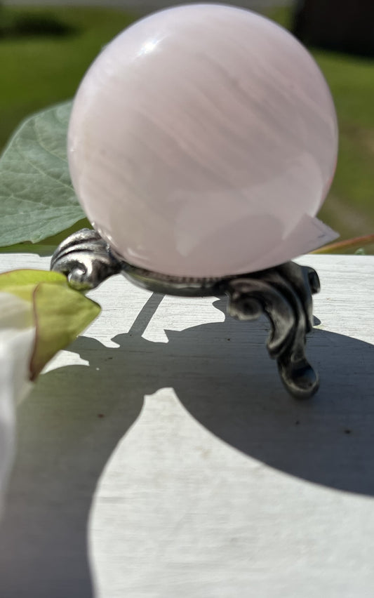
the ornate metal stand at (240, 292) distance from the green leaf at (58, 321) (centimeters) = 3.7
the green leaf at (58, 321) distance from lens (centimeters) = 21.5
